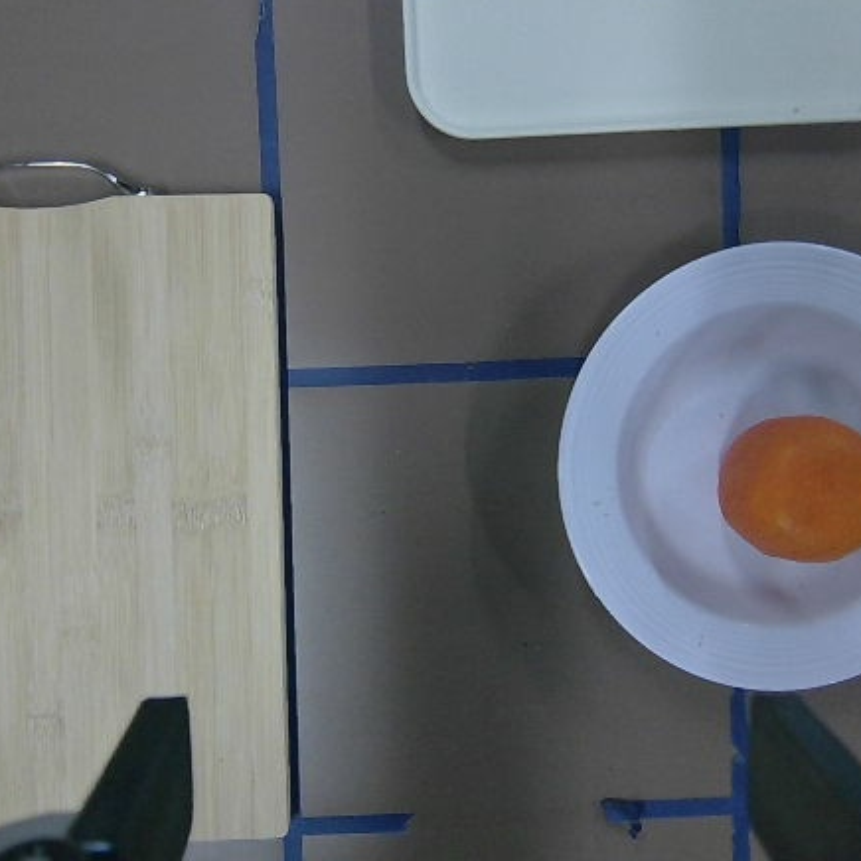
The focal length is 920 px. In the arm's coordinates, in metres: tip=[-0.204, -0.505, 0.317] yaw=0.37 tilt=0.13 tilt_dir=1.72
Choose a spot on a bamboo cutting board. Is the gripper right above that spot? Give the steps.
Bamboo cutting board: at (40, 388)
Spot straight below the gripper: (403, 506)
Offset right in the picture ≈ -0.185 m
Offset up in the picture ≈ 0.067 m
Picture right, in the arm's axes = (cos(yaw), sin(yaw)) = (cos(0.37), sin(0.37)) = (0.932, 0.362)
Picture up, in the arm's axes = (-sin(yaw), cos(yaw)) = (-0.362, 0.932)
Move = offset right × picture right + offset up × picture up = -0.185 × (0.932, 0.362) + 0.067 × (-0.362, 0.932) = (-0.197, -0.005) m
New position = tip + move = (-0.204, -0.505) + (-0.197, -0.005) = (-0.401, -0.510) m
Distance to move = √((-0.197)² + (-0.005)²) = 0.197 m
Lined up (within 0.02 m)? 0.197 ≥ 0.02, so no
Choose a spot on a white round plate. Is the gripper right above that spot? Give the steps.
White round plate: at (773, 328)
Spot straight below the gripper: (403, 506)
Offset right in the picture ≈ 0.190 m
Offset up in the picture ≈ 0.088 m
Picture right, in the arm's axes = (cos(yaw), sin(yaw)) = (cos(0.37), sin(0.37)) = (0.932, 0.362)
Picture up, in the arm's axes = (-sin(yaw), cos(yaw)) = (-0.362, 0.932)
Move = offset right × picture right + offset up × picture up = 0.190 × (0.932, 0.362) + 0.088 × (-0.362, 0.932) = (0.145, 0.151) m
New position = tip + move = (-0.204, -0.505) + (0.145, 0.151) = (-0.059, -0.354) m
Distance to move = √(0.145² + 0.151²) = 0.209 m
Lined up (within 0.02 m)? 0.209 ≥ 0.02, so no
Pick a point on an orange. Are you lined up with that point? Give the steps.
Orange: at (804, 484)
Spot straight below the gripper: (403, 506)
Offset right in the picture ≈ 0.180 m
Offset up in the picture ≈ 0.014 m
Picture right, in the arm's axes = (cos(yaw), sin(yaw)) = (cos(0.37), sin(0.37)) = (0.932, 0.362)
Picture up, in the arm's axes = (-sin(yaw), cos(yaw)) = (-0.362, 0.932)
Move = offset right × picture right + offset up × picture up = 0.180 × (0.932, 0.362) + 0.014 × (-0.362, 0.932) = (0.163, 0.078) m
New position = tip + move = (-0.204, -0.505) + (0.163, 0.078) = (-0.041, -0.427) m
Distance to move = √(0.163² + 0.078²) = 0.181 m
Lined up (within 0.02 m)? 0.181 ≥ 0.02, so no
